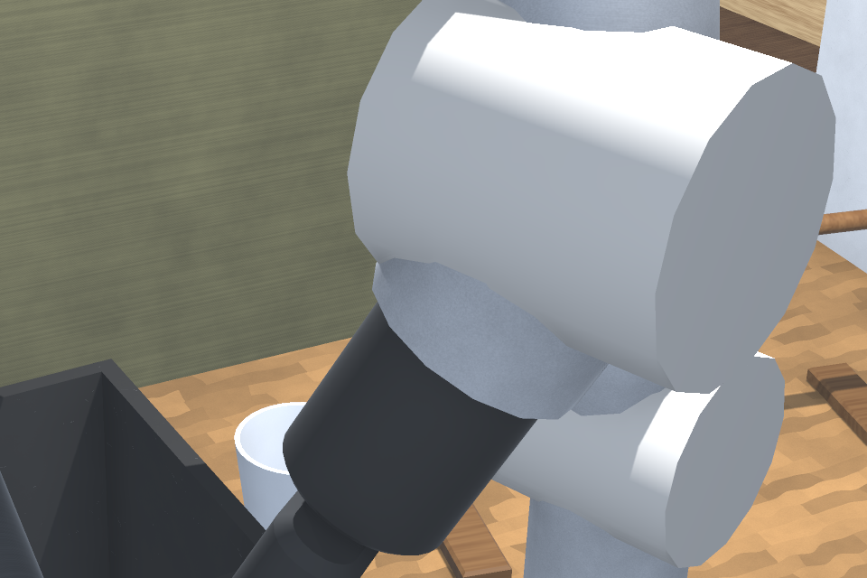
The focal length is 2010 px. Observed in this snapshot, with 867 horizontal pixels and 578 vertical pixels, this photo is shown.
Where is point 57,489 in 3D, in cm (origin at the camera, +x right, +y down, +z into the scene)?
(-19.5, 10.4, 104.1)

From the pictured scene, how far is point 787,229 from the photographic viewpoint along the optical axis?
2.094 feet

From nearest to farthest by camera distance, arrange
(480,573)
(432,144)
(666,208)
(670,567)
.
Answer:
(666,208)
(432,144)
(670,567)
(480,573)

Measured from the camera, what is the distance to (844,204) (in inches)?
60.10

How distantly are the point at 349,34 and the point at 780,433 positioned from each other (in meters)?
0.500

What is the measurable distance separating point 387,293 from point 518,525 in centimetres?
58.4

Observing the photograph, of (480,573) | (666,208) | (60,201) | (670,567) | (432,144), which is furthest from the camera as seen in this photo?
(60,201)

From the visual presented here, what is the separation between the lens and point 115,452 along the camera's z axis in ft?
3.390

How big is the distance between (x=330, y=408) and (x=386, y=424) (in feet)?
0.084

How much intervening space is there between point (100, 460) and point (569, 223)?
0.515 meters

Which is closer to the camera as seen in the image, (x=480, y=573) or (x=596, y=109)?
(x=596, y=109)

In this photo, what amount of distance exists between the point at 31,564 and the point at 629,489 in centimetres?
27.6

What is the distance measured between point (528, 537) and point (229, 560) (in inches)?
6.15

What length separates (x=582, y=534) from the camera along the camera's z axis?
37.66 inches

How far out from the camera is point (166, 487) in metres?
0.980

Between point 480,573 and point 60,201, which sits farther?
point 60,201

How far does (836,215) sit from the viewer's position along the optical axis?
121.2 centimetres

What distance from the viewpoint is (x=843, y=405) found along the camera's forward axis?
1333 millimetres

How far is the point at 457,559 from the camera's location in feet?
3.812

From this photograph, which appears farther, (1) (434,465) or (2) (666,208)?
(1) (434,465)

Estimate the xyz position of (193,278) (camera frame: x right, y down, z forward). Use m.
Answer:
(-0.194, -0.008, 1.625)

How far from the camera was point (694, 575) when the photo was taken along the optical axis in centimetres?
117.8

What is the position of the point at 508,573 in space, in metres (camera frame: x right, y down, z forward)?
(0.043, 0.164, 1.160)
